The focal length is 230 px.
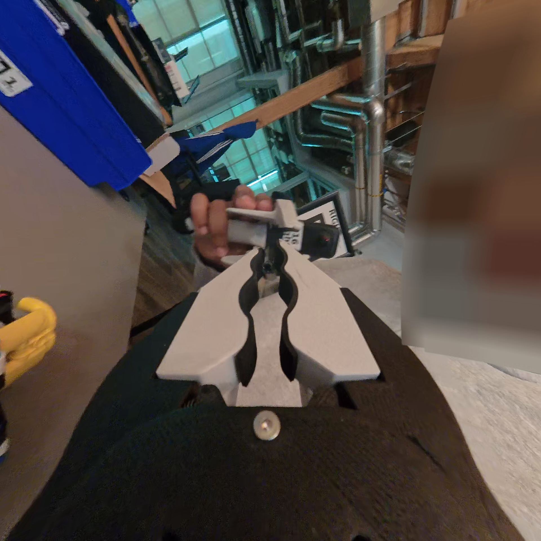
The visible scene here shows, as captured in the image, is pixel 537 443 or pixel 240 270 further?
pixel 537 443

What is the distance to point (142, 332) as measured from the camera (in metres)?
0.717

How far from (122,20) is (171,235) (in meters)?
2.112

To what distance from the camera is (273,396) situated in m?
0.226

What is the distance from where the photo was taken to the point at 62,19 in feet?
0.821

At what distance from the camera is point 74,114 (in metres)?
0.273

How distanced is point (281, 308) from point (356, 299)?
0.228 m

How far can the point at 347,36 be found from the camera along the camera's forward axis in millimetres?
2416

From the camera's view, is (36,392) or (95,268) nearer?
(36,392)

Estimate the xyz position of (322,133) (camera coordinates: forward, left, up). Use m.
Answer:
(3.635, -0.828, 2.191)

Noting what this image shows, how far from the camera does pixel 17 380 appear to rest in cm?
14.6

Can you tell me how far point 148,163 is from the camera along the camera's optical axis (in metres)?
0.331

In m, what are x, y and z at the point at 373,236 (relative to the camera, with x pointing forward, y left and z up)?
(3.210, -1.456, 0.476)

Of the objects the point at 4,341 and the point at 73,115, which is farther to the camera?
the point at 73,115

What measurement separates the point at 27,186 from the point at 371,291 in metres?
0.426

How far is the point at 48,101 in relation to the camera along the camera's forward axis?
0.259 metres

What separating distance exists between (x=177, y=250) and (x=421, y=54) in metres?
3.172
